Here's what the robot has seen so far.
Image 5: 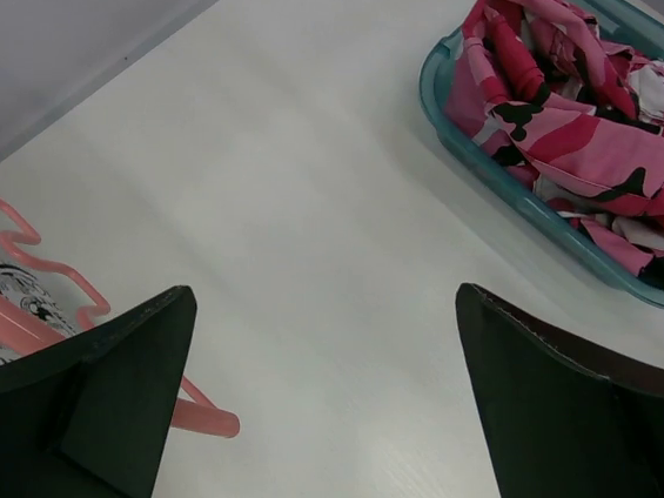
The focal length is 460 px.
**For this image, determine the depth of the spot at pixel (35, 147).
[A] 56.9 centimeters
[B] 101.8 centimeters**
A

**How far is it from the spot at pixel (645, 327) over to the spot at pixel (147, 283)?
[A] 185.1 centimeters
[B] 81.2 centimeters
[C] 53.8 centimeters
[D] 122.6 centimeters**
C

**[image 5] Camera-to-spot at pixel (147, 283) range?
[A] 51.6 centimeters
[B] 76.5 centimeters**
A

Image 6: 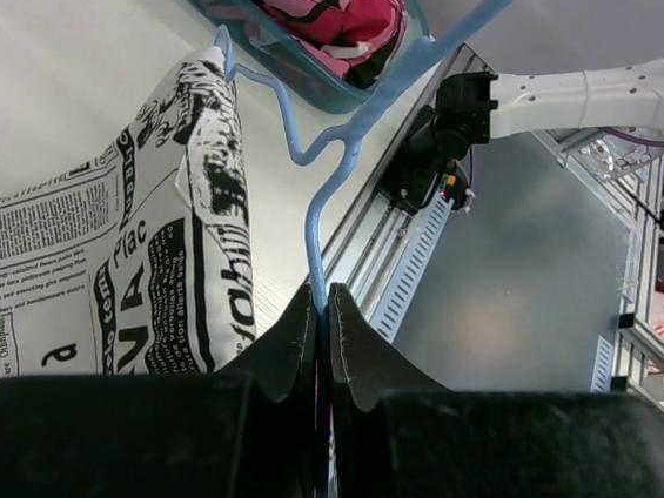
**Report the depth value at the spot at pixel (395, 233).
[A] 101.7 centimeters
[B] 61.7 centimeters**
B

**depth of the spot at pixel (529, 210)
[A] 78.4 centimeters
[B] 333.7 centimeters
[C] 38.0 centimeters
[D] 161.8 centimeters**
A

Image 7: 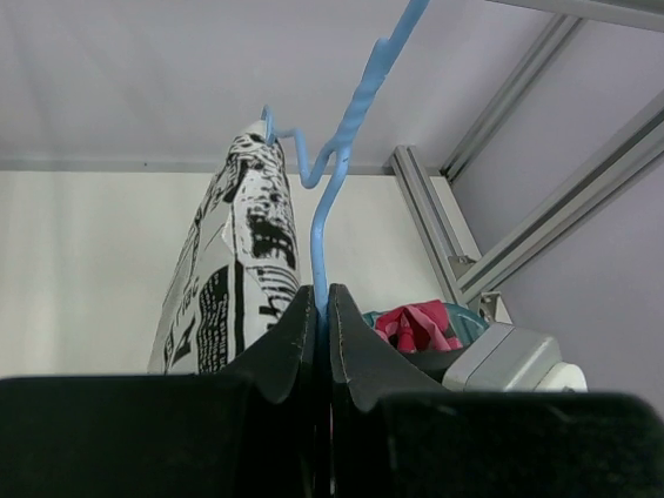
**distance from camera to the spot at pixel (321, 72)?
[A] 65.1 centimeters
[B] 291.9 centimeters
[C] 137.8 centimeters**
A

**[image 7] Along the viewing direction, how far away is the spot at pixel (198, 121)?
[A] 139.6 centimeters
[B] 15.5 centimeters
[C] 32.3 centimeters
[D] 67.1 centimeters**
D

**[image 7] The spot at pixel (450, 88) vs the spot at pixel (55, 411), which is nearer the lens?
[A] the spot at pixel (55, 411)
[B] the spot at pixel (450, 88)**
A

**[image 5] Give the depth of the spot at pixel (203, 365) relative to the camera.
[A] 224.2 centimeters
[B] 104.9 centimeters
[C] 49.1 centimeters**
C

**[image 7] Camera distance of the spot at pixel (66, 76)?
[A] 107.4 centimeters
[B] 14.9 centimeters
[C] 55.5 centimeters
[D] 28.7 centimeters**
C

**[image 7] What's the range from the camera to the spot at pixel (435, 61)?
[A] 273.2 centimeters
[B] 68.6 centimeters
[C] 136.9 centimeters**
B

